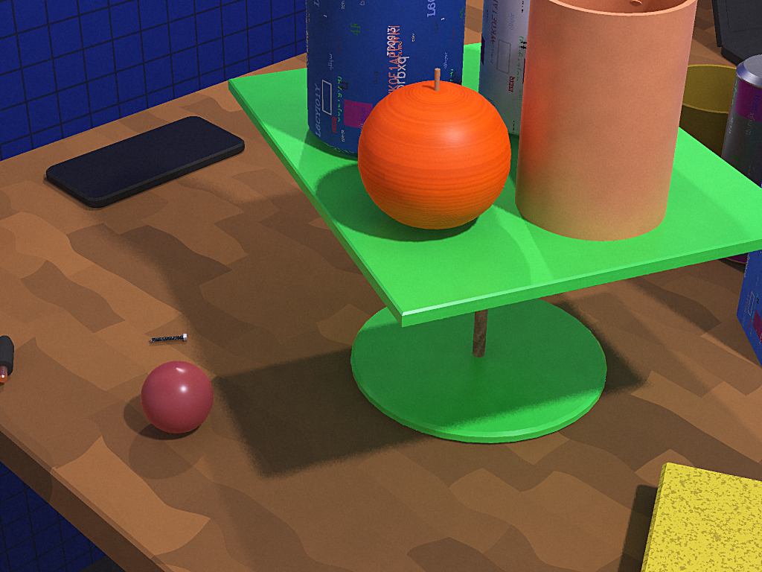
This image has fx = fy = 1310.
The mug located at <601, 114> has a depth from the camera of 23.2 in.
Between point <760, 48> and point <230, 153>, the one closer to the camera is point <230, 153>.
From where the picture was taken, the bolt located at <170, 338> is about 31.5 in away.
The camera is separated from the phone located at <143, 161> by 38.8 in.
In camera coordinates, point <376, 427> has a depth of 29.0 in.
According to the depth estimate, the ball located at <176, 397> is 27.7 in from the camera.
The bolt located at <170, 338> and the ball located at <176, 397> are 4.0 in apart.
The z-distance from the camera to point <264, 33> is 56.0 in.
